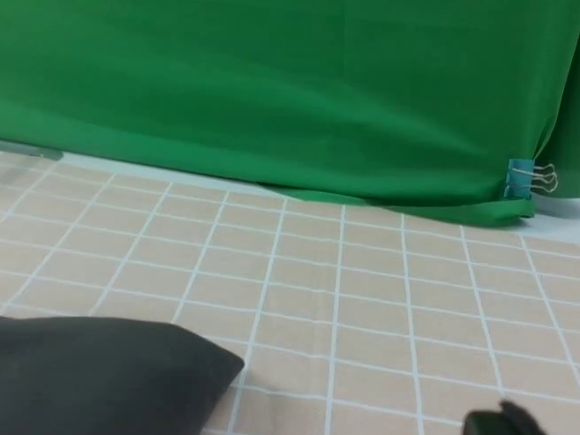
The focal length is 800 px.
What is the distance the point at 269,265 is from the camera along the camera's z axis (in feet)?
1.68

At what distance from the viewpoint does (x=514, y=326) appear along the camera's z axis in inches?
18.60

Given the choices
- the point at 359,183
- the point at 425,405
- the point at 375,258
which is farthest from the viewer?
the point at 359,183

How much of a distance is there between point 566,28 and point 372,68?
0.452ft

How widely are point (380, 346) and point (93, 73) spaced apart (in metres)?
0.35

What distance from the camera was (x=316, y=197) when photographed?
0.63 meters

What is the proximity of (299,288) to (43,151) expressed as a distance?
0.903 ft

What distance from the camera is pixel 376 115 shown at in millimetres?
624

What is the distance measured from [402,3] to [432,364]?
28.0cm

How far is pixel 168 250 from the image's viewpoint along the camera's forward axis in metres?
0.52

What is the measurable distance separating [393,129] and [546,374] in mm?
254

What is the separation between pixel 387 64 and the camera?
0.61 m

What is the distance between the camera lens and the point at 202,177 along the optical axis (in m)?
0.64

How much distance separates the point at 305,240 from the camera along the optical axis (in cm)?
54.8

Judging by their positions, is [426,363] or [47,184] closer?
[426,363]

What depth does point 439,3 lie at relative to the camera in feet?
1.90

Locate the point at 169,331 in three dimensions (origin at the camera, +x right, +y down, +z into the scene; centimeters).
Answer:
(-6.1, 5.8, 40.3)

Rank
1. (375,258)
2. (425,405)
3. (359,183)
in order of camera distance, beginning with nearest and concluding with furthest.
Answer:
(425,405) → (375,258) → (359,183)

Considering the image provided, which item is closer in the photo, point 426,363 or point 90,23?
point 426,363

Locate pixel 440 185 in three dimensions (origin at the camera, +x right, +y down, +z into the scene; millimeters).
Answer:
(119, -25, 633)

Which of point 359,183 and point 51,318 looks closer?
point 51,318

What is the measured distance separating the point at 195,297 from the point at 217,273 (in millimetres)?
33

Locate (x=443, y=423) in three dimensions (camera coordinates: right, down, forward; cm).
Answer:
(7.5, 10.0, 38.7)
